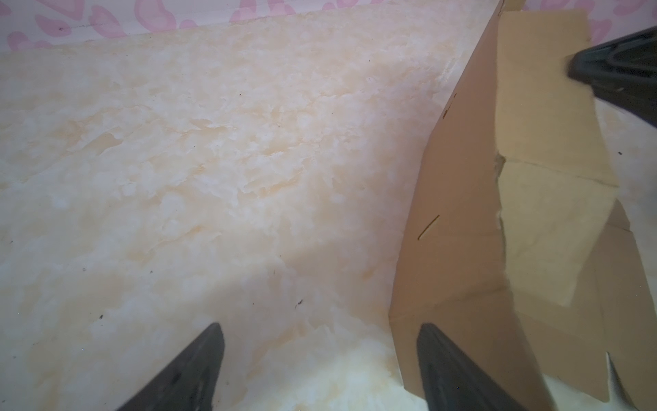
- Tell me the distance from the viewpoint to the cardboard @ (569, 149). Give it in cm. Just the number.
= 12.3
- Compute the up-down displacement of the cardboard @ (569, 149) from the gripper's pointing axis in the gripper frame. Give it in cm.
= up: 5.7
- Can you confirm the cardboard @ (569, 149) lies to the right of the end effector? (Y/N)
= Y
